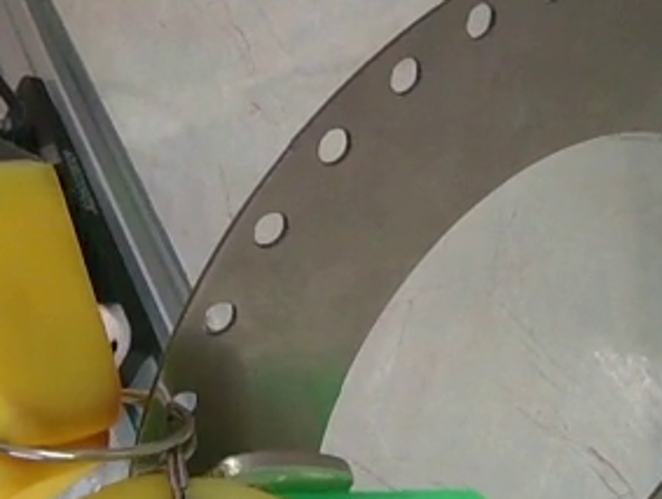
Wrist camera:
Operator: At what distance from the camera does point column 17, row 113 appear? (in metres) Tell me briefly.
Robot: In camera coordinates, point column 17, row 113 has a depth of 0.481 m.
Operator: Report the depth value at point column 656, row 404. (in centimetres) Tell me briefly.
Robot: Point column 656, row 404 appears at a camera distance of 21.4 cm.
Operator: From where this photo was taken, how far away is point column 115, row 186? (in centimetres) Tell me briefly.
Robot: The depth of point column 115, row 186 is 40.0 cm.
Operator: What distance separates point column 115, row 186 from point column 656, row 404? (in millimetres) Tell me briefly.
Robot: The distance of point column 115, row 186 from point column 656, row 404 is about 255 mm.
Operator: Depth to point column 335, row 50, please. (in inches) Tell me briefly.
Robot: From the viewpoint of this photo, point column 335, row 50 is 11.8 in away.
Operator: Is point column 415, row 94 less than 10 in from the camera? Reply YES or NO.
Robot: YES
